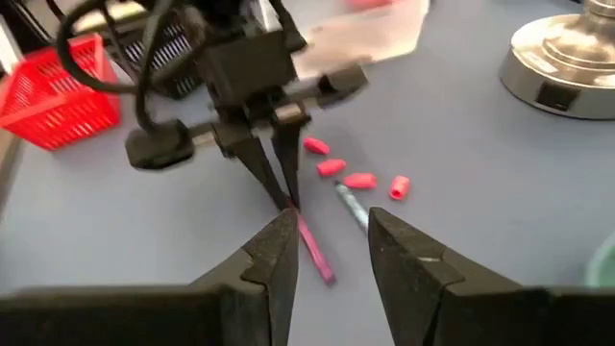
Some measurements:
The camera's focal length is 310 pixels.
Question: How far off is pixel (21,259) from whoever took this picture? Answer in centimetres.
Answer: 27.6 centimetres

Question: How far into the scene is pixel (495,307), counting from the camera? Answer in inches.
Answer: 1.8 inches

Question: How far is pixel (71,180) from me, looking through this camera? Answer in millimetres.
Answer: 333 millimetres

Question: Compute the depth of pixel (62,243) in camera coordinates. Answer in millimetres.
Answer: 281 millimetres

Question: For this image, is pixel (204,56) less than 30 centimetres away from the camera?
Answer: yes

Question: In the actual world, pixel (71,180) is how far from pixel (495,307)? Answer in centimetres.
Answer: 40.0 centimetres

